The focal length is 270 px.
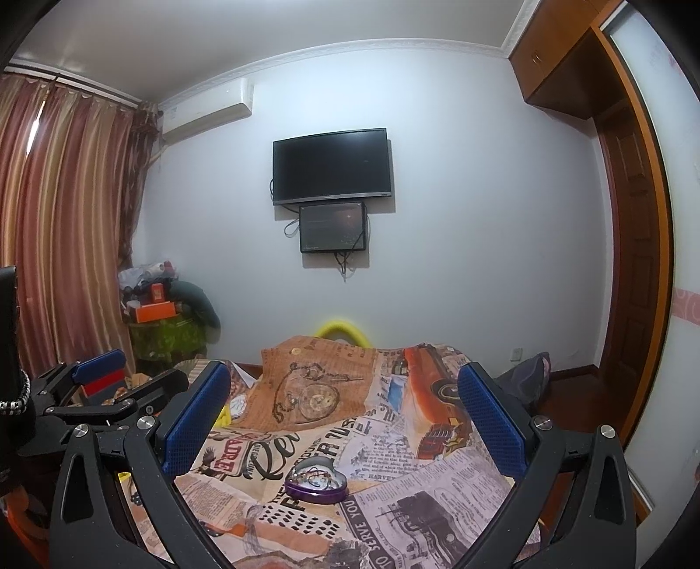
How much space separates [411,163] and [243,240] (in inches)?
46.79

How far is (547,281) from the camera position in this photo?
1414 mm

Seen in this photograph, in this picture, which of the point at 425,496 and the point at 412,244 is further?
the point at 412,244

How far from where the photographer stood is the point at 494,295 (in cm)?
150.1

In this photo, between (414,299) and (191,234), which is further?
(191,234)

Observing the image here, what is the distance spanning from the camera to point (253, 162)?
5.393 ft

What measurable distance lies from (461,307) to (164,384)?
1658mm

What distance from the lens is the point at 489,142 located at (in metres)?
1.36

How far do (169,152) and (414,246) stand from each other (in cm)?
211.2

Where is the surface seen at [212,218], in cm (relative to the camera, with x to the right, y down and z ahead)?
(-93.0, -51.3, 174.8)

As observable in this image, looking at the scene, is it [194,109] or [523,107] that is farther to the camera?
[194,109]

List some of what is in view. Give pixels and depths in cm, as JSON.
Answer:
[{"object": "newspaper-print bedspread", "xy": [438, 504], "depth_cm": 30.0}]

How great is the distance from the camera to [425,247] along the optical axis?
1.54m

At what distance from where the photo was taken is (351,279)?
5.396 ft

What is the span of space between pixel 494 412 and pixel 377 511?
1.220 feet

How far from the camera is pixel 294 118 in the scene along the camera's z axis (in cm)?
155.1

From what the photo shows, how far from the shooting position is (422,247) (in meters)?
1.54

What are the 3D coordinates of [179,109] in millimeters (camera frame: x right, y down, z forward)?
(-1331, -1477, 1548)
